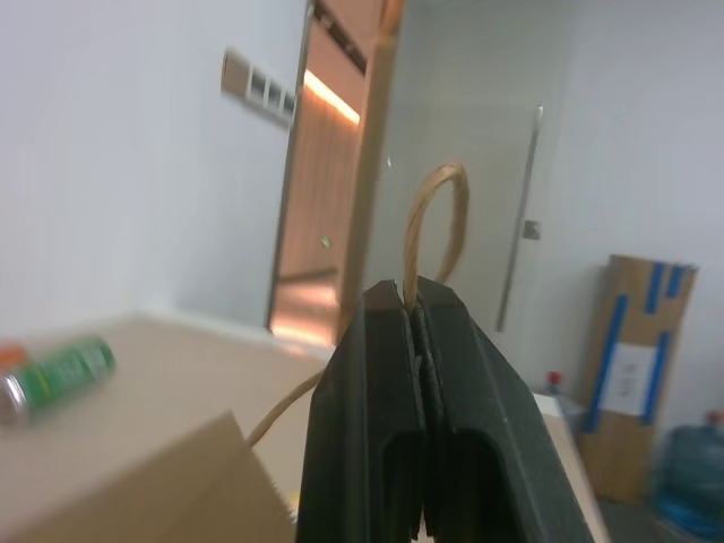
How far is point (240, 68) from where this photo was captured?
107.4 centimetres

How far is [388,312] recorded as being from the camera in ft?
0.24

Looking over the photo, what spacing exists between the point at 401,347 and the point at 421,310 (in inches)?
0.42

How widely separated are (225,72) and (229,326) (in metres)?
0.58

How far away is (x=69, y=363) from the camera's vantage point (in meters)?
0.50

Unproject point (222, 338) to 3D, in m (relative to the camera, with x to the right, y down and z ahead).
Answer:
(-0.258, 0.119, 0.825)

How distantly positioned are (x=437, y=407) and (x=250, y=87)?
1.22 meters

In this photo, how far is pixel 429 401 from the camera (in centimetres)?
6.1

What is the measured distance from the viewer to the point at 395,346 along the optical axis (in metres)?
0.07

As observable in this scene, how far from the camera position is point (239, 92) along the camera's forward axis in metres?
1.08

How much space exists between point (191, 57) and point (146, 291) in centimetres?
48.4

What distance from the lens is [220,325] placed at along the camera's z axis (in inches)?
35.55

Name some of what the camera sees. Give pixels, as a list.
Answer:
- bag handle [433, 221]

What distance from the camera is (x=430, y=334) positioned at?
69mm

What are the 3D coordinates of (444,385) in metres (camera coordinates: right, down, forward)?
(0.011, 0.015, 0.061)
